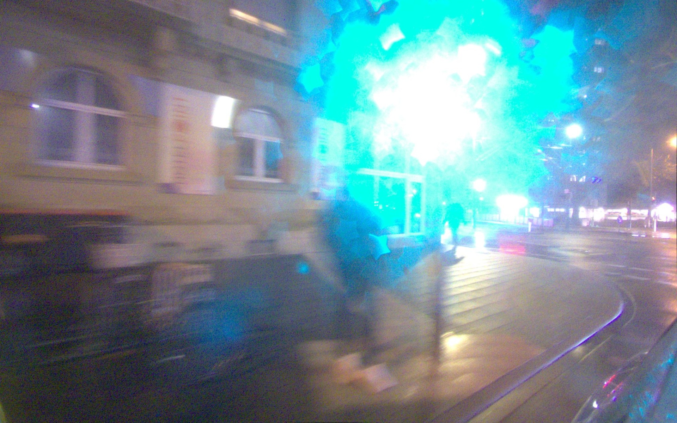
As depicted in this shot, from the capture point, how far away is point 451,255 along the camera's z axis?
1044 centimetres

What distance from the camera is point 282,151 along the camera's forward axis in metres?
9.35

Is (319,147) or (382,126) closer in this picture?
(382,126)

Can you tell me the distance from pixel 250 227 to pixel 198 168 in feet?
5.88

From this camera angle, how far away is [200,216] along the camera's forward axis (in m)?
7.74

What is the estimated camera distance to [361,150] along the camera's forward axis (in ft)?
35.4

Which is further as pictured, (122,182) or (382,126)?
(122,182)

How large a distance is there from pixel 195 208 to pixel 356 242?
492 cm

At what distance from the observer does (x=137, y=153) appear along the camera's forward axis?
694cm

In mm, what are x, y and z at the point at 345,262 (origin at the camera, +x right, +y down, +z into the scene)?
(261, 1246, 8176)

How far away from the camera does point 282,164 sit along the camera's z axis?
9.35 metres

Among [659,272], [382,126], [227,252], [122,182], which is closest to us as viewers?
[382,126]

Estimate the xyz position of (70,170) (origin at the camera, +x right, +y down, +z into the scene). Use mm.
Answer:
(-4694, -641, 6230)

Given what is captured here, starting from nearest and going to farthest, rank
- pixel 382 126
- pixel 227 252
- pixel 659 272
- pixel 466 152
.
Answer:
pixel 382 126, pixel 227 252, pixel 659 272, pixel 466 152

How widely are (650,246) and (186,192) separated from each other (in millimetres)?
18134

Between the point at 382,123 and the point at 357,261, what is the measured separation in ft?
17.0

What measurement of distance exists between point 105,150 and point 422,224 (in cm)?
1020

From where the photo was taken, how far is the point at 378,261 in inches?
344

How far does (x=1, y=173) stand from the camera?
571 cm

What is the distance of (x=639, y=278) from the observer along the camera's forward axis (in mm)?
8183

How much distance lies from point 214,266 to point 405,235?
7.01 meters

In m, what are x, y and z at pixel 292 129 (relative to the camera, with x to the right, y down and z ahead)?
(-1.09, -1.97, 9.21)

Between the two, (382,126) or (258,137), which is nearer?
(382,126)
